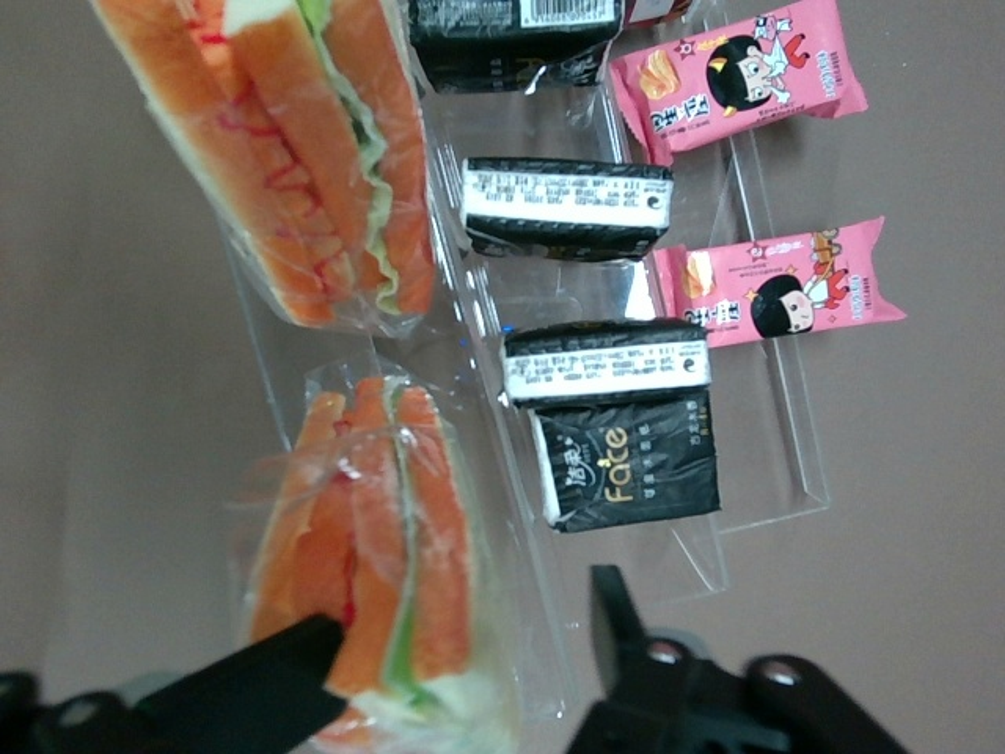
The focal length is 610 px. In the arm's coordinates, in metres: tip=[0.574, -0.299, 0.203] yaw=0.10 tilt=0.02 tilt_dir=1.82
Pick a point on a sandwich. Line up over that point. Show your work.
Sandwich: pixel (377, 536)
Spot straight below the gripper: (471, 585)
Offset right in the picture ≈ -0.019 m
Offset up in the picture ≈ 0.019 m
Picture right, in the arm's axes = (cos(yaw), sin(yaw)) = (cos(0.10), sin(0.10)) = (0.995, 0.100)
Picture up, in the arm's axes = (-sin(yaw), cos(yaw)) = (-0.100, 0.995)
Move = offset right × picture right + offset up × picture up = -0.019 × (0.995, 0.100) + 0.019 × (-0.100, 0.995) = (-0.021, 0.017) m
New position = tip + move = (0.574, -0.299) + (-0.021, 0.017) = (0.553, -0.282) m
Distance to move = √((-0.021)² + 0.017²) = 0.027 m
Lined up before the move (within 0.02 m)? 0.027 ≥ 0.02, so no
